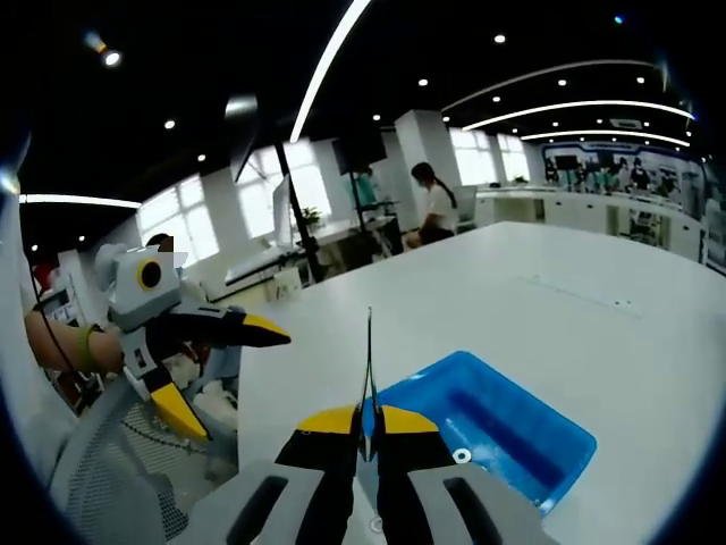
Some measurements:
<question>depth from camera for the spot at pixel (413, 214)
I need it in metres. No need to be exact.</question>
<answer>4.7 metres</answer>
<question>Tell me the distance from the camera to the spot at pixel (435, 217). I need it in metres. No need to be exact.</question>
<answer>2.0 metres</answer>
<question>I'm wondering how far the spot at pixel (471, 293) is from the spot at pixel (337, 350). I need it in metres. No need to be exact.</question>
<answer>0.3 metres</answer>
